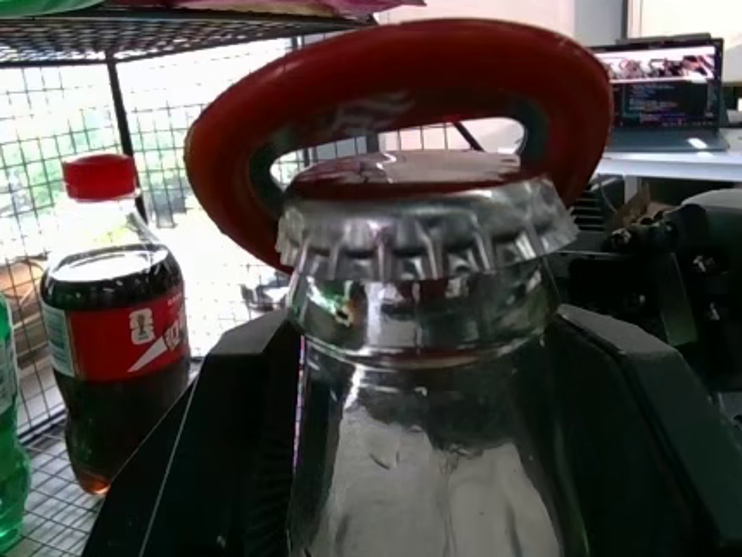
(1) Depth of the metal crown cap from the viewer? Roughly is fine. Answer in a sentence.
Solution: Looking through the camera, the metal crown cap is about 7 centimetres away.
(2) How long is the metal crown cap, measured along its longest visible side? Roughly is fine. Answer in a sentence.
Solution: The longest measurement of the metal crown cap is around 4 centimetres.
